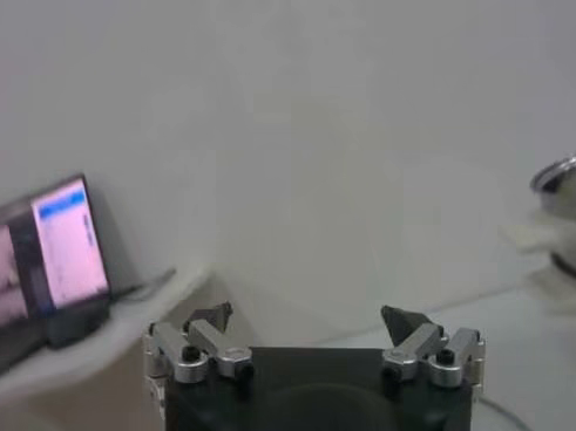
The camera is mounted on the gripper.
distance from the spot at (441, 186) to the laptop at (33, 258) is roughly 77.3 centimeters
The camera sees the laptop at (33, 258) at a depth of 75.9 centimeters.
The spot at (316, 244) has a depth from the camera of 67.5 centimeters.
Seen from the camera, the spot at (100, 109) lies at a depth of 73.2 centimeters.
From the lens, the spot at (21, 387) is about 40.6 centimeters away.
